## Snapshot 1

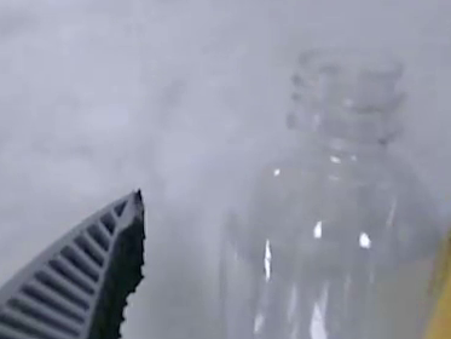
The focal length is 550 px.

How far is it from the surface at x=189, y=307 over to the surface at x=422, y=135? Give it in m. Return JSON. {"answer_m": 0.072}
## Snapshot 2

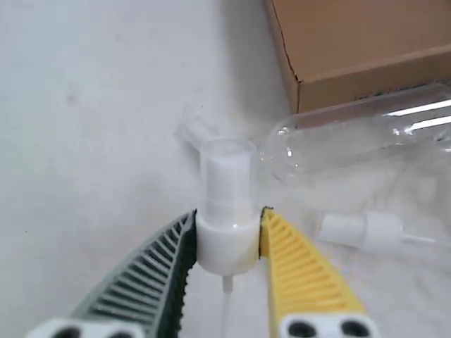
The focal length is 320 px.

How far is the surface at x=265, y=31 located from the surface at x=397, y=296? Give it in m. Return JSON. {"answer_m": 0.189}
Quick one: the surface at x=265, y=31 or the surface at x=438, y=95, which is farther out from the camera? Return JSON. {"answer": "surface at x=265, y=31"}
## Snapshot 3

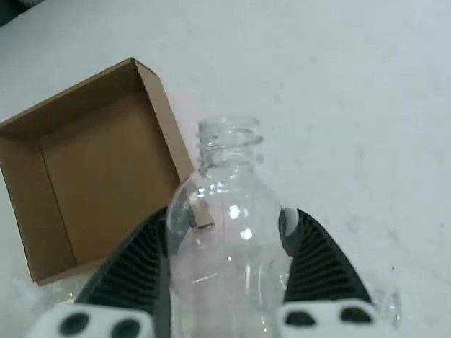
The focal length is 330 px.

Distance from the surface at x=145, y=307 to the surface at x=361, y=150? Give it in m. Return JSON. {"answer_m": 0.238}
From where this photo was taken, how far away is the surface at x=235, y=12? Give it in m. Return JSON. {"answer_m": 0.298}
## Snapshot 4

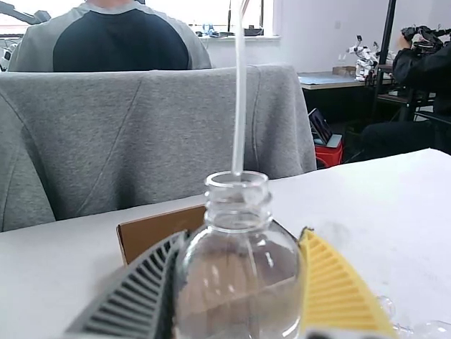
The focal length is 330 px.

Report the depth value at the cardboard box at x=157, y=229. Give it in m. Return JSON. {"answer_m": 0.343}
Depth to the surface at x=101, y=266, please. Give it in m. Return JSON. {"answer_m": 0.337}
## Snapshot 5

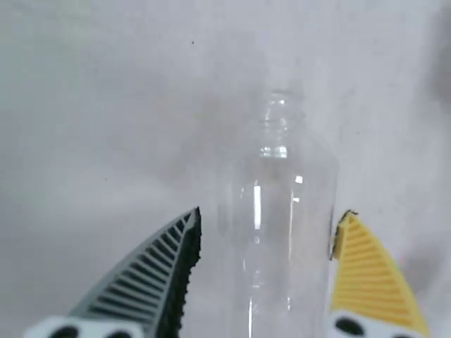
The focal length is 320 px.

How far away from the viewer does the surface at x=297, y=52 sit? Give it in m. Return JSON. {"answer_m": 0.117}
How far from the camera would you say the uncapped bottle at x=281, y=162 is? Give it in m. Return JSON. {"answer_m": 0.127}
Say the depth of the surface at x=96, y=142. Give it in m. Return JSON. {"answer_m": 0.132}
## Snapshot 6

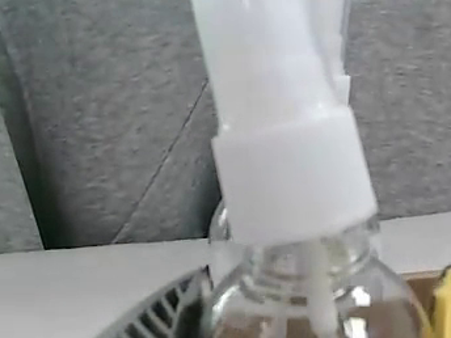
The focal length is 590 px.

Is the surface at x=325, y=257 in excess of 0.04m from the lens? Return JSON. {"answer": true}
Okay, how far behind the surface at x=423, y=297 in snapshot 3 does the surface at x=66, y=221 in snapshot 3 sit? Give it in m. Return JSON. {"answer_m": 0.065}
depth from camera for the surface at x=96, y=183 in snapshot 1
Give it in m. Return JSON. {"answer_m": 0.128}
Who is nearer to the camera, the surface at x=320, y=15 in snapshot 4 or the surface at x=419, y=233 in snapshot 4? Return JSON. {"answer": "surface at x=419, y=233 in snapshot 4"}
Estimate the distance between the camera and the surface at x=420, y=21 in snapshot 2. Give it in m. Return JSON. {"answer_m": 0.208}
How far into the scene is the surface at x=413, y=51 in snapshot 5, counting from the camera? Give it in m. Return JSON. {"answer_m": 0.116}
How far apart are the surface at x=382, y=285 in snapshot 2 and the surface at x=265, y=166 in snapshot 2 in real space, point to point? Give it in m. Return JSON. {"answer_m": 0.088}
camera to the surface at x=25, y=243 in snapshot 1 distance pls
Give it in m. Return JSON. {"answer_m": 0.135}
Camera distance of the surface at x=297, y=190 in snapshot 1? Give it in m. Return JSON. {"answer_m": 0.127}
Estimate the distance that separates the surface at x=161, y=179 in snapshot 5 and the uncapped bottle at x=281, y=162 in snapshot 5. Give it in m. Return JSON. {"answer_m": 0.052}
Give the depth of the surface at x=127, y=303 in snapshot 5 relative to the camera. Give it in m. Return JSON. {"answer_m": 0.082}
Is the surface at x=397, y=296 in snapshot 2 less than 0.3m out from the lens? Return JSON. {"answer": true}
